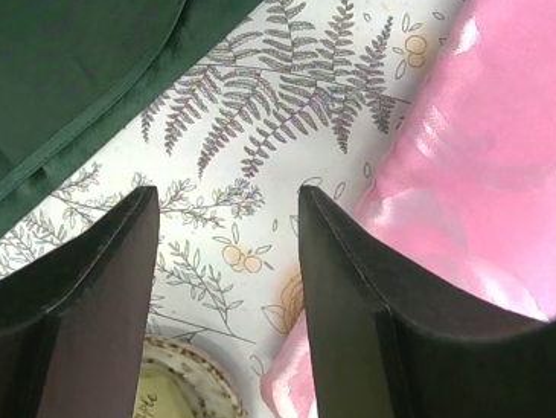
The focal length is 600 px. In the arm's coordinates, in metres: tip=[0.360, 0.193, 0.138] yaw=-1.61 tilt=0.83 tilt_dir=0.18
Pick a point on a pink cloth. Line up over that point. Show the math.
Pink cloth: pixel (514, 186)
Where the gripper would land: (292, 150)
Error right in the picture: about 0.090 m
Error up in the picture: about -0.010 m
Picture right, in the arm's axes = (cos(yaw), sin(yaw)) = (cos(-1.61), sin(-1.61)) = (-0.039, -0.999)
Picture up, in the arm's axes = (-sin(yaw), cos(yaw)) = (0.999, -0.039)
Move = error right * picture right + error up * picture up = 0.090 * (-0.039, -0.999) + (-0.010) * (0.999, -0.039) = (-0.013, -0.090) m
Target = tip + move = (0.360, 0.193) + (-0.013, -0.090) = (0.347, 0.103) m
Distance to move = sqrt((-0.013)^2 + (-0.090)^2) = 0.091 m
Lined up to begin with (within 0.02 m)? 0.091 >= 0.02, so no
